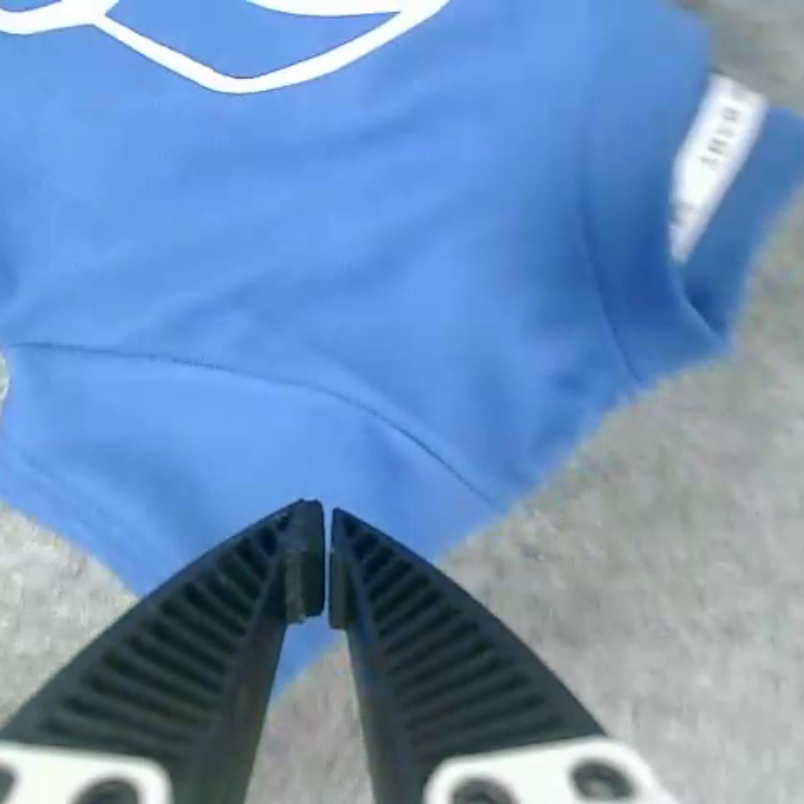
Operator: If I'm looking through this camera, how far away is the blue shirt located at (310, 253)?
Robot: 0.199 m.
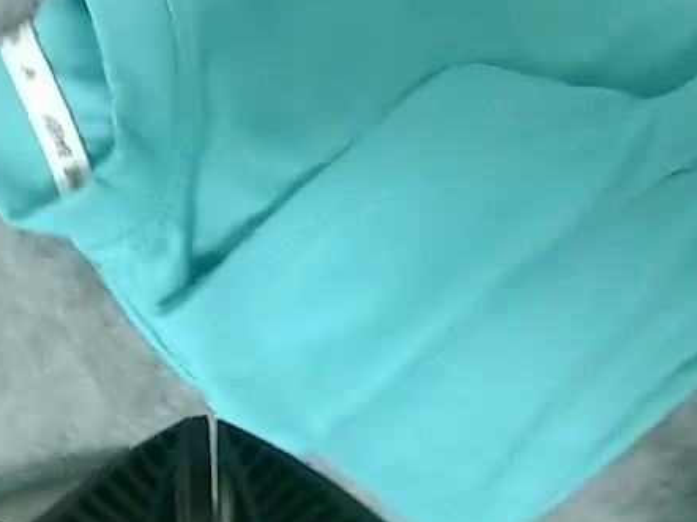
Operator: If I'm looking through this camera, how far away is the collar label located at (46, 111)?
Robot: 0.196 m.
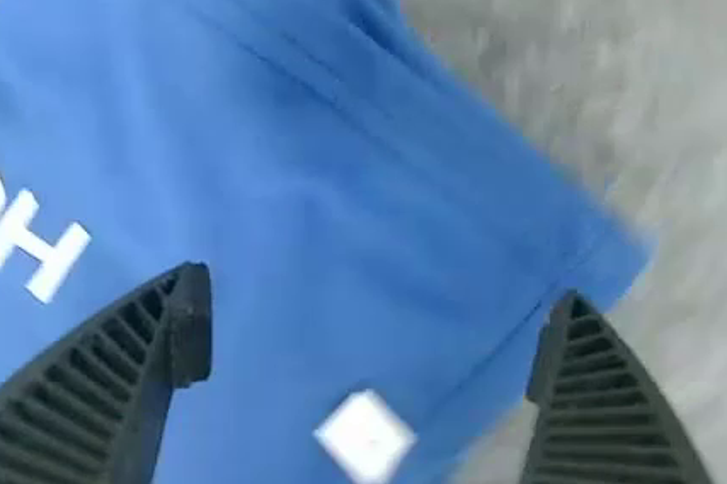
Operator: If I'm looking through this camera, how far away is the small white tag located at (366, 438)?
Robot: 0.184 m.
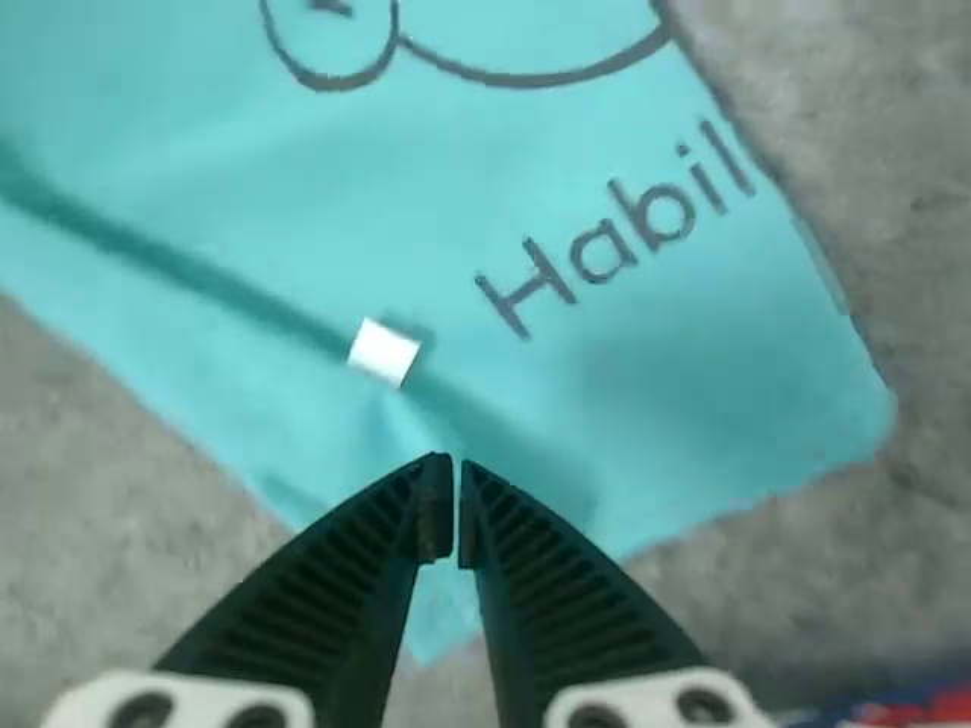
Operator: If I'm looking through this camera, how far away is the small white tag located at (383, 349)?
Robot: 0.167 m.
